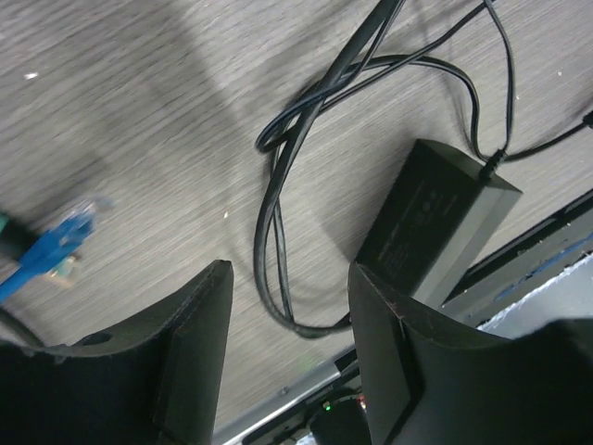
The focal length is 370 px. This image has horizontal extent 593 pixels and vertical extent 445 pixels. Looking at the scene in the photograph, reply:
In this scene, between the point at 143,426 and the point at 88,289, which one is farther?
the point at 88,289

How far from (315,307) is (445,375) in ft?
0.771

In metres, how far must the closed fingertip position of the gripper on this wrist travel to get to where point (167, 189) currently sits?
0.074

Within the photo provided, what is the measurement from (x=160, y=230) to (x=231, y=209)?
0.124 ft

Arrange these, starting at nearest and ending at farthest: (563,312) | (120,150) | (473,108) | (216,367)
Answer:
(216,367) < (120,150) < (473,108) < (563,312)

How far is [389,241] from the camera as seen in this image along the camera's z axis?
0.241 metres

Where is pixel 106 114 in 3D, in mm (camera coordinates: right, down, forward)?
(-77, -44, 144)

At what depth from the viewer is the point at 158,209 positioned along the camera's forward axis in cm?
18.0

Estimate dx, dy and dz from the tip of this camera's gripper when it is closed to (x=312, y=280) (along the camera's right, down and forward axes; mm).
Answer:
(14, 22, 116)

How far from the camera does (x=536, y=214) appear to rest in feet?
1.148

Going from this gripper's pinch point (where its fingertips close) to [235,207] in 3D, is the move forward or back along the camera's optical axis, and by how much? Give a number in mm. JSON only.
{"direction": "forward", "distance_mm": 48}

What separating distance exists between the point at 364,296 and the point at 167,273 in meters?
0.131

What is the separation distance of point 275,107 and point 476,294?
1.098ft

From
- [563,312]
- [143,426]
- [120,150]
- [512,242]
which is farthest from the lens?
[563,312]

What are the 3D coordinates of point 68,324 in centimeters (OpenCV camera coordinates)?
(-12.7, 5.5, 19.9)

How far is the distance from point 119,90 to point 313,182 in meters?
0.108

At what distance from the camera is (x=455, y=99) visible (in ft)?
0.710

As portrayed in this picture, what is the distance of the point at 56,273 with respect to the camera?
175 millimetres

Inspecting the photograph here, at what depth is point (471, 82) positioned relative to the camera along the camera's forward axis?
209 mm

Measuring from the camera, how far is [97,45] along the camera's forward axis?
0.425 feet

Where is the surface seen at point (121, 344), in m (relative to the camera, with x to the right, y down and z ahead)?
(-0.033, 0.023, 0.068)

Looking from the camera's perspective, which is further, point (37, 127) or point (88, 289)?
point (88, 289)

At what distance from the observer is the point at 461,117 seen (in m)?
0.228

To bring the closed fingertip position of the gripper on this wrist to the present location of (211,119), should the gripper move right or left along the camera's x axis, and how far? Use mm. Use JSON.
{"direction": "left", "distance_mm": 35}

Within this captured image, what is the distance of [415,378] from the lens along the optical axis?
0.070 meters

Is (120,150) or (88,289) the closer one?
(120,150)

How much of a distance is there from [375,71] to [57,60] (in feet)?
0.453
